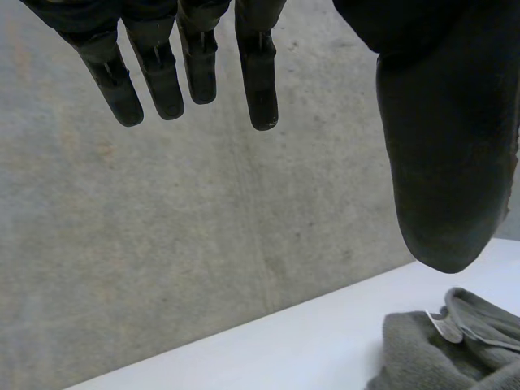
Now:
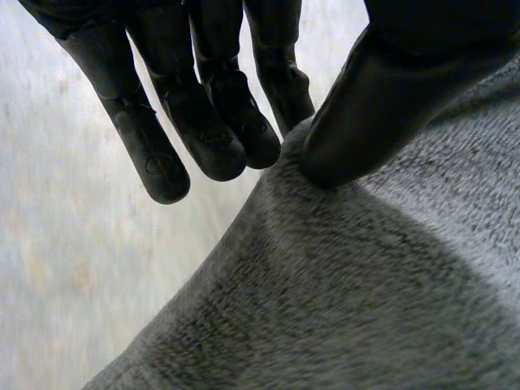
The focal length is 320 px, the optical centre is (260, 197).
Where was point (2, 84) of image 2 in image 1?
out of view
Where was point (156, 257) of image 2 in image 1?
[173, 147]
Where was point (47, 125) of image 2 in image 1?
out of view
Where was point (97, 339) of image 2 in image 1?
[112, 204]
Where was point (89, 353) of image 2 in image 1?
[105, 215]
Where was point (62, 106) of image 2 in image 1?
out of view
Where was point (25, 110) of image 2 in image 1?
out of view
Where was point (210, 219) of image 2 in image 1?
[228, 124]
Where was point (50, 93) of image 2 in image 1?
out of view
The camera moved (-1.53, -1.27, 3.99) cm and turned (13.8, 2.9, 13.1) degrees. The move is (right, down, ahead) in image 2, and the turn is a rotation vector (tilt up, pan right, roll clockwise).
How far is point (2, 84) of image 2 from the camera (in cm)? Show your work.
Same point in image 1: out of view, so can't triangulate
Estimated depth ~ 58.4 cm
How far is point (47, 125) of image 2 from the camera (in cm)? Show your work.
Same point in image 1: out of view, so can't triangulate
Estimated depth ~ 58.8 cm
